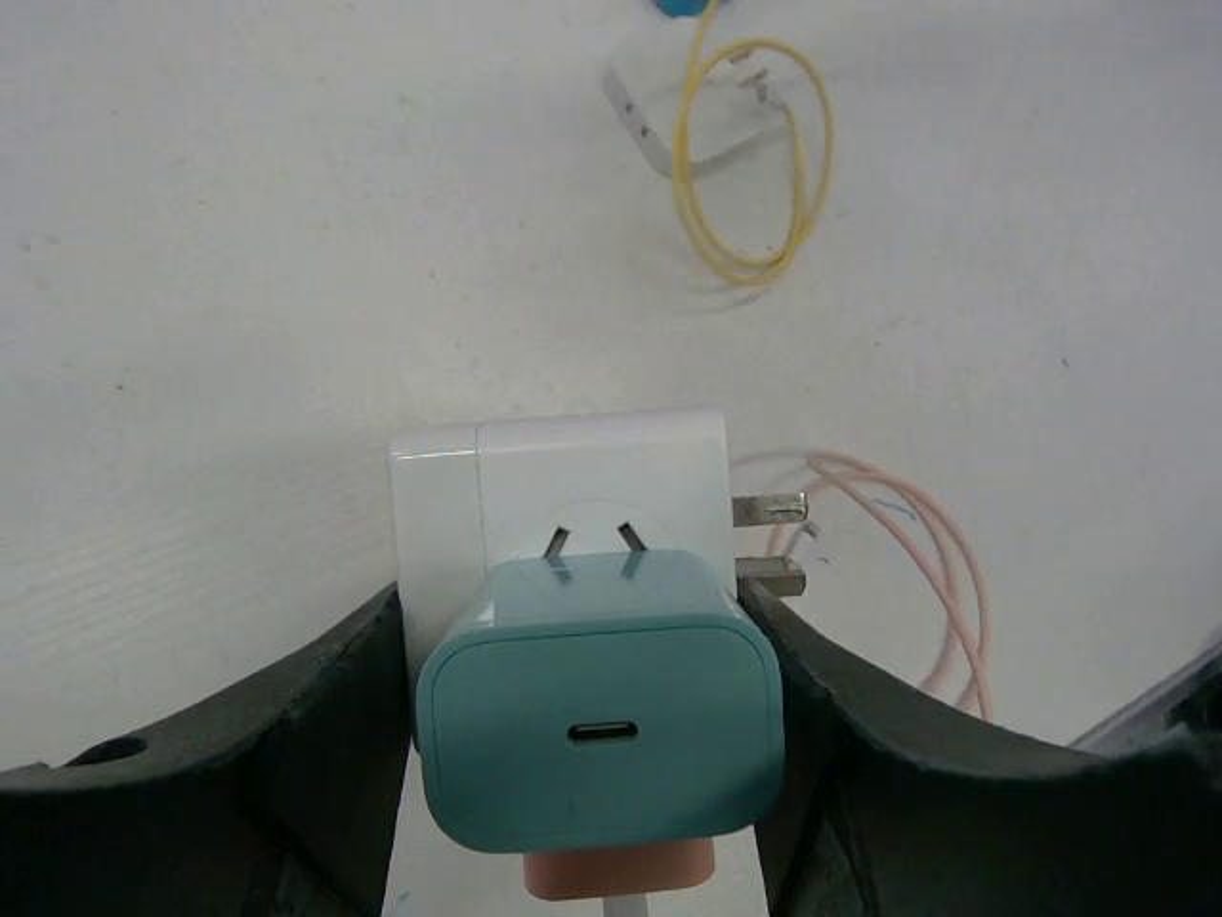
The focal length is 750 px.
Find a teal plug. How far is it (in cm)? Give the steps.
Pixel: (600, 696)
Opposite edges: (417, 713), (780, 688)
Size in the image = sqrt((780 - 417)**2 + (713 - 688)**2) = 364 px
Actual size ~ 4.2 cm
Depth = focal length * actual size / size in the image = 750 * 4.2 / 364 = 8.7 cm
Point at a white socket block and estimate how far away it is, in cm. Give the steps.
Pixel: (482, 495)
Opposite edges: (398, 556), (730, 523)
Size in the image = sqrt((730 - 398)**2 + (556 - 523)**2) = 334 px
Actual size ~ 5.8 cm
Depth = focal length * actual size / size in the image = 750 * 5.8 / 334 = 13.0 cm
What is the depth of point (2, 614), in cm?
23.9
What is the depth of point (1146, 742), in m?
0.35
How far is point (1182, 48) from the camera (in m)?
0.45
